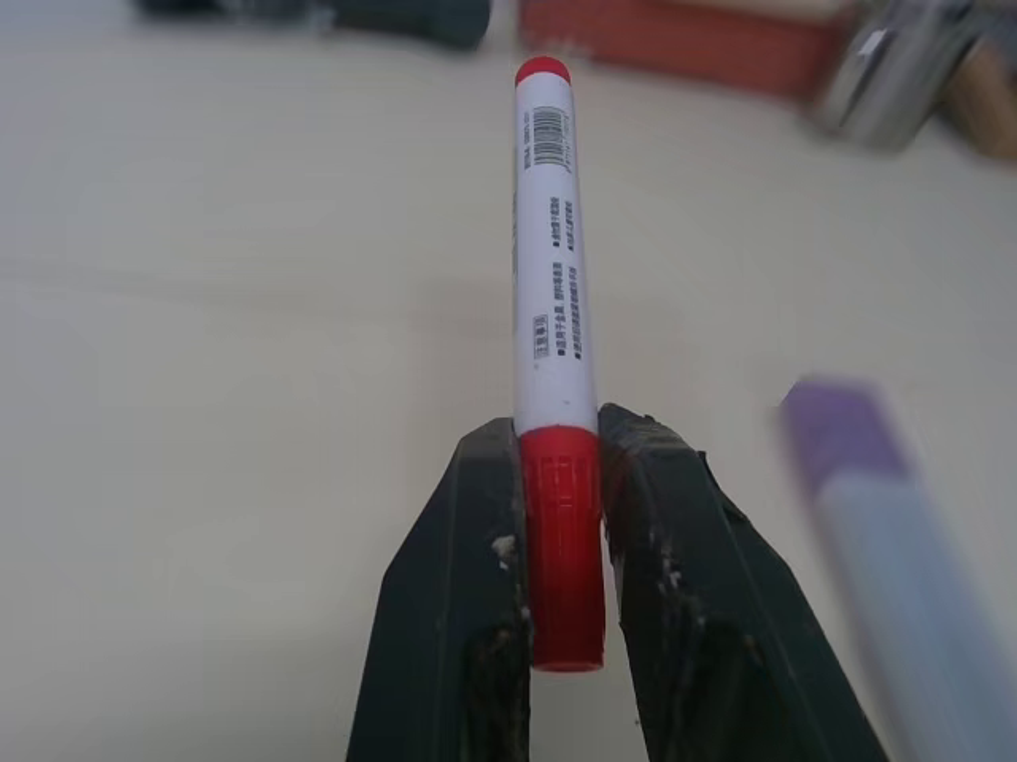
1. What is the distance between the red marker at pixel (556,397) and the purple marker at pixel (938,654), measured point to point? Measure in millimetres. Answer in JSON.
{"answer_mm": 119}
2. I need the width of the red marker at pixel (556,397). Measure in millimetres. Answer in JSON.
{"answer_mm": 12}
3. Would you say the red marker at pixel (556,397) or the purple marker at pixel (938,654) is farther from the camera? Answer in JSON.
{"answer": "purple marker"}
